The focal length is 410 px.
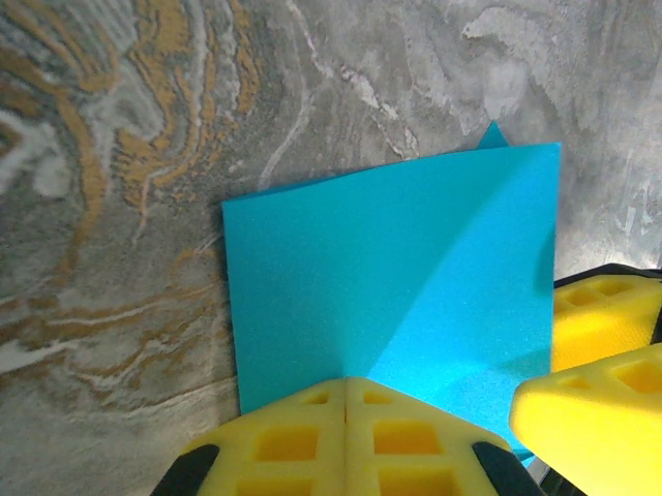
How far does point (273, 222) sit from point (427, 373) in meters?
0.061

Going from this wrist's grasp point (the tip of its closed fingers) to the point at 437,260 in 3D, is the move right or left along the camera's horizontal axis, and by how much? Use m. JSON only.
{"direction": "right", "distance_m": 0.023}

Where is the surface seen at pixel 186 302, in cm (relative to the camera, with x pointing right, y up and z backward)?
(-2.2, -0.8, -6.1)

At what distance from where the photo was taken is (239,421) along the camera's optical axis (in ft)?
0.233

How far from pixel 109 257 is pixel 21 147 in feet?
0.051

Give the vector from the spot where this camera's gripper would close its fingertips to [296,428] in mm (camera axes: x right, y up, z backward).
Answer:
(-8, 3, 22)

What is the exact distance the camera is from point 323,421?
7.1 cm

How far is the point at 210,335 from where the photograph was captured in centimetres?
6.5

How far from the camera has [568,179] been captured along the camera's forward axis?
0.167 meters

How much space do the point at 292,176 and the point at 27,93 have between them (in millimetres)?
36

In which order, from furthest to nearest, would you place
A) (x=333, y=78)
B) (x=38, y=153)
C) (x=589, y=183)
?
(x=589, y=183), (x=333, y=78), (x=38, y=153)

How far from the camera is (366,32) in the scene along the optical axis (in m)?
0.070

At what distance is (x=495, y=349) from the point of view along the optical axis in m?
0.114

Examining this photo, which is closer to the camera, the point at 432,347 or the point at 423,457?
the point at 423,457

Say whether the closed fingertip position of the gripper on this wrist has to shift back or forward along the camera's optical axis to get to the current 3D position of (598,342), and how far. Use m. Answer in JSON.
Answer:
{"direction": "forward", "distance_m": 0.034}

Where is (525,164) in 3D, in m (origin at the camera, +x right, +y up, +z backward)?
(0.050, 0.022, -0.107)

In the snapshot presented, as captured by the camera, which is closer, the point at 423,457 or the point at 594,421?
the point at 423,457

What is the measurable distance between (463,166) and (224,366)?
69 millimetres

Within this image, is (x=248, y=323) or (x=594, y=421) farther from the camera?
(x=594, y=421)

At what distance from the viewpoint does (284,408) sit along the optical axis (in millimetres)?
76

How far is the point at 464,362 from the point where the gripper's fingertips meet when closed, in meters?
0.037

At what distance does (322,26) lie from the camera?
0.064m

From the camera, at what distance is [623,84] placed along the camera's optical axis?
184 mm

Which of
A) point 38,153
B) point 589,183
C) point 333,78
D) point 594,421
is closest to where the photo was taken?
point 38,153

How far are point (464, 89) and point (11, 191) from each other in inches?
3.54

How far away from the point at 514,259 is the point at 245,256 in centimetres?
7.8

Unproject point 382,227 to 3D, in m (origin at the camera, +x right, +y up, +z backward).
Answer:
(0.009, 0.004, -0.083)
